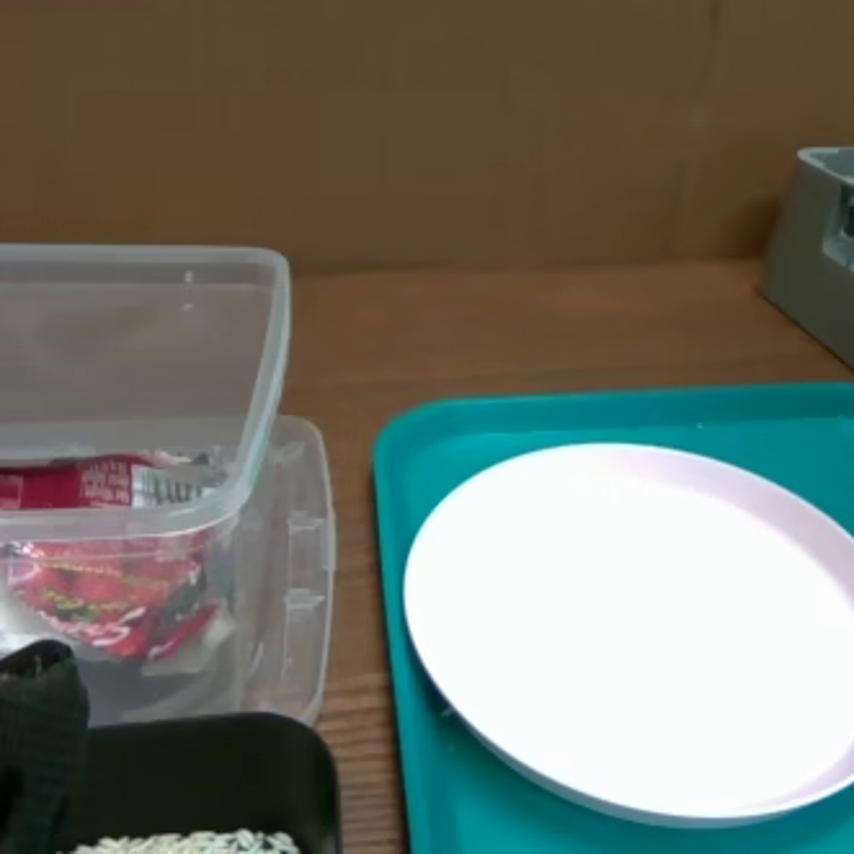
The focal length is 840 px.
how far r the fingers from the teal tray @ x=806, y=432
0.396 m
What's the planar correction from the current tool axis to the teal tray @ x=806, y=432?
Right 0.170 m, down 0.146 m
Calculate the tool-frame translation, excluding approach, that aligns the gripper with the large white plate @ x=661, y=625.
Right 0.065 m, down 0.149 m
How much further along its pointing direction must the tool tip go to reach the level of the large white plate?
0.178 m
